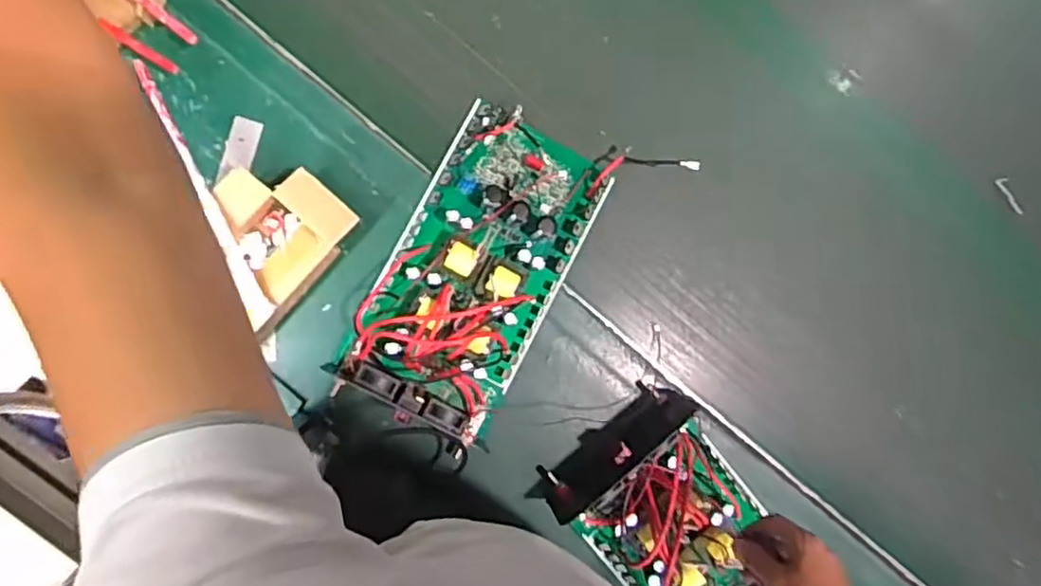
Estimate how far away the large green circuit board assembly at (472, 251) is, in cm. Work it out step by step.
Edges: (552, 138), (398, 408)
Physical span ≈ 34.2 cm
Span in pixels = √((552 − 398)² + (408 − 138)²) = 311 px
Focal length ≈ 670 px
Distance from the camera = focal length × physical span ÷ span in pixels = 670 × 34.2 ÷ 311 = 73.7 cm
